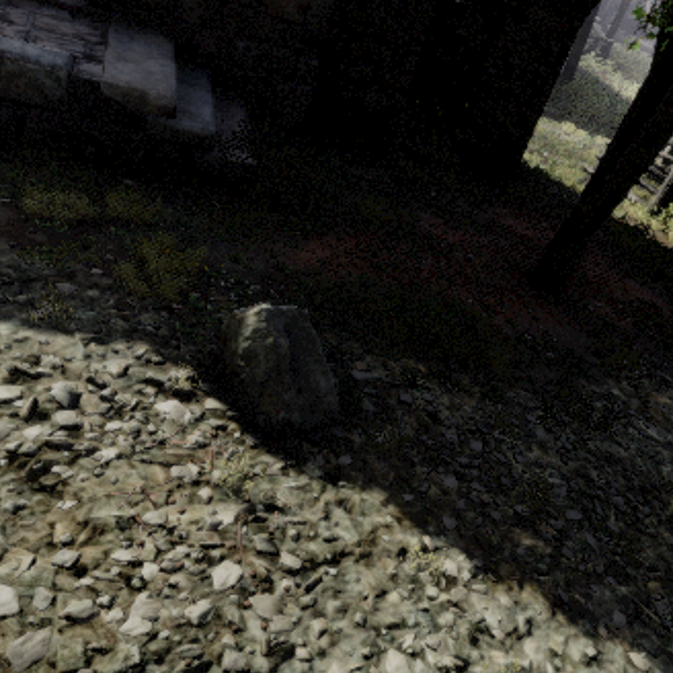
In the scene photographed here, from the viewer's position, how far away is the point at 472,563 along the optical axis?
4.78 m

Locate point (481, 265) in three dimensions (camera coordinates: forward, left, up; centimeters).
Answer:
(984, -223, 102)

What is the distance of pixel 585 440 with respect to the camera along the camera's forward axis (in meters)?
6.58

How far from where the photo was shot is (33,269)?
6.58m

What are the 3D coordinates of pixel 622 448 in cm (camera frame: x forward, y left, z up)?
(675, -315, -124)

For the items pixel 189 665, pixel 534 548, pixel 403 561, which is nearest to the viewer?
pixel 189 665

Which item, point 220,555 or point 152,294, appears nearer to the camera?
point 220,555

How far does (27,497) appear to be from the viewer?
434 centimetres

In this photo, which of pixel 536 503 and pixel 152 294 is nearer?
pixel 536 503

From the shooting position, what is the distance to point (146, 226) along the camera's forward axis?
26.0 ft

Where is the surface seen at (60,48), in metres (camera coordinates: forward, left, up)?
(8.96, 3.27, 3.44)

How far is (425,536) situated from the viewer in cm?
487

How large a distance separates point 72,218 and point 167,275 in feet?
4.54

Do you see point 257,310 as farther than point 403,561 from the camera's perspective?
Yes

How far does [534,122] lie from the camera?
44.1ft

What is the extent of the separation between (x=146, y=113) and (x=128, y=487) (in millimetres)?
5684

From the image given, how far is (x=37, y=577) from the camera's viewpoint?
387 cm

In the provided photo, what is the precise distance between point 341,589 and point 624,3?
34.7 metres

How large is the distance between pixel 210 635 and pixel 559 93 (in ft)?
83.8

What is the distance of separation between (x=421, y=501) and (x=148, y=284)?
3.50 meters

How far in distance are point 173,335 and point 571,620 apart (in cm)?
421

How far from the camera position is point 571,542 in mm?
5274

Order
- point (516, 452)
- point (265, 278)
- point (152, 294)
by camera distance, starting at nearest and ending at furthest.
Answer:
point (516, 452)
point (152, 294)
point (265, 278)
